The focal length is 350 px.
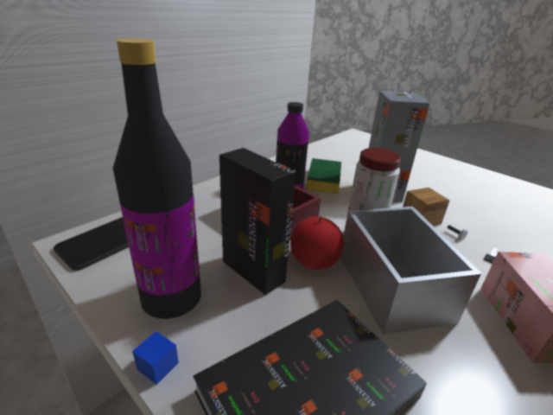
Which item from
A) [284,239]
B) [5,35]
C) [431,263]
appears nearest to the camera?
[284,239]

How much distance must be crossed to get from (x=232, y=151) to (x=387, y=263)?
229 mm

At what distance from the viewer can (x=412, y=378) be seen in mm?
343

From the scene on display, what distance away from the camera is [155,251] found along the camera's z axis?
368 millimetres

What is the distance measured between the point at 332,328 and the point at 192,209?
204mm

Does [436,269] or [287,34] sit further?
[287,34]

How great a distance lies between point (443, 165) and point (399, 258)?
444mm

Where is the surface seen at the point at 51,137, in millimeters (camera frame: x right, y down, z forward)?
(-437, -135, 678)

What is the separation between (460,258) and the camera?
42.0 centimetres

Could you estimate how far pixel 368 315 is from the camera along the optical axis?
0.443 meters

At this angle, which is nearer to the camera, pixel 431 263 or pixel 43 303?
pixel 431 263

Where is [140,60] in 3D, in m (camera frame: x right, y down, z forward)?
(-0.115, -0.124, 0.294)

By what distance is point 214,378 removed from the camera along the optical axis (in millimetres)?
333

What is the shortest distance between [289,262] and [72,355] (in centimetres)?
73.9

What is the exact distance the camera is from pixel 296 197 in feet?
2.042

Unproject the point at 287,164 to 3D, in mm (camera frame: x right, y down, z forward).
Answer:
(21, -84, 684)

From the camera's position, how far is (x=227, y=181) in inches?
17.11

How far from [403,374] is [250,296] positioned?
20.3 cm

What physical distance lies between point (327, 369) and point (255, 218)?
0.594 ft

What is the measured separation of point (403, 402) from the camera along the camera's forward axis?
1.060ft

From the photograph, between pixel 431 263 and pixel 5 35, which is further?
pixel 5 35

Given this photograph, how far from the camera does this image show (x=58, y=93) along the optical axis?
65.7cm

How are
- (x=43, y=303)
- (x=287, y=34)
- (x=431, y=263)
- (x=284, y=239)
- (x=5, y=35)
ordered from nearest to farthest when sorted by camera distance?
(x=284, y=239) < (x=431, y=263) < (x=5, y=35) < (x=43, y=303) < (x=287, y=34)
